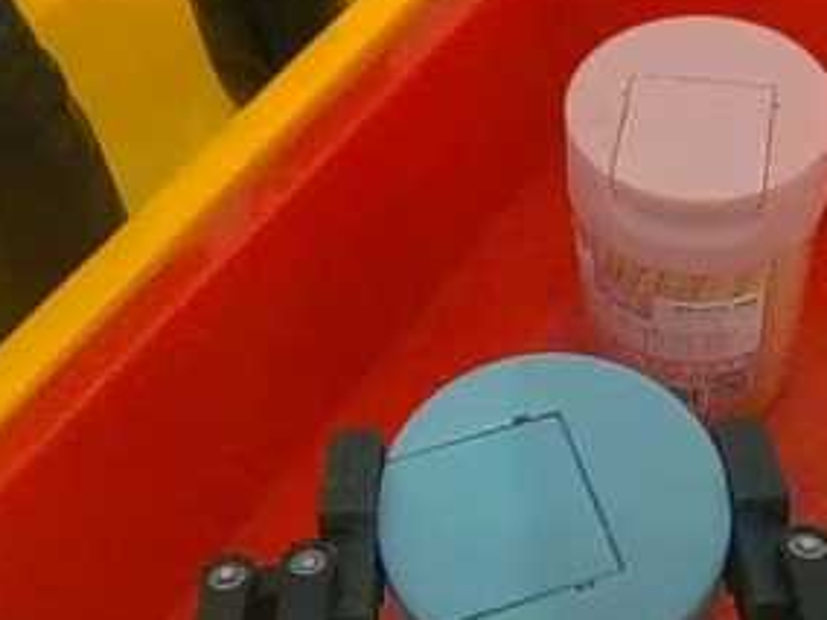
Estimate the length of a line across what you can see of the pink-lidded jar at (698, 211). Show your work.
Physical span ≈ 4.5 cm
Edges: (570, 195), (816, 226)
Apparent span = sqrt((816 - 570)^2 + (226 - 195)^2) = 248 px
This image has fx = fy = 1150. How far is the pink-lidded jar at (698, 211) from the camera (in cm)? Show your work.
Distance = focal length * physical span / apparent span = 1150 * 4.5 / 248 = 20.9 cm
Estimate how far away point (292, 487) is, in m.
0.252
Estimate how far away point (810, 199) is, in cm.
20.4
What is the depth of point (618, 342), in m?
0.236
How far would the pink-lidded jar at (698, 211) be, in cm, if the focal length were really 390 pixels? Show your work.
Distance = focal length * physical span / apparent span = 390 * 4.5 / 248 = 7.1 cm
